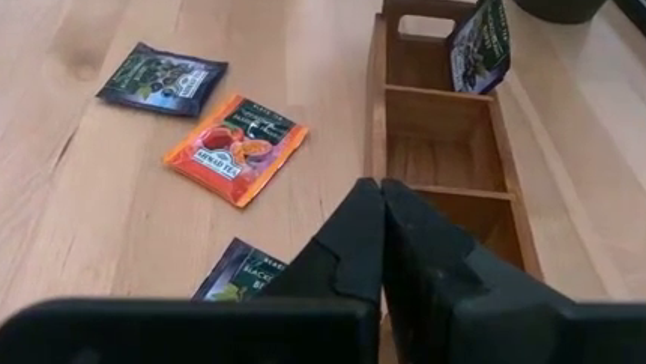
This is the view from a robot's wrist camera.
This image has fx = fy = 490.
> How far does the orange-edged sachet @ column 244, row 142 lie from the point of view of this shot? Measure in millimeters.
roughly 326 mm
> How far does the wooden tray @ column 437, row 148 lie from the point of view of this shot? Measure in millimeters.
roughly 328 mm
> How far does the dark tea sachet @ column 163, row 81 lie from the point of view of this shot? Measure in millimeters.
roughly 362 mm
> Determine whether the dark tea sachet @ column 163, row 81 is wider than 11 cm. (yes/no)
no
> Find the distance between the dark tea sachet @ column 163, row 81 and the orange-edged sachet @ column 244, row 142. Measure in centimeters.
roughly 8.7 cm
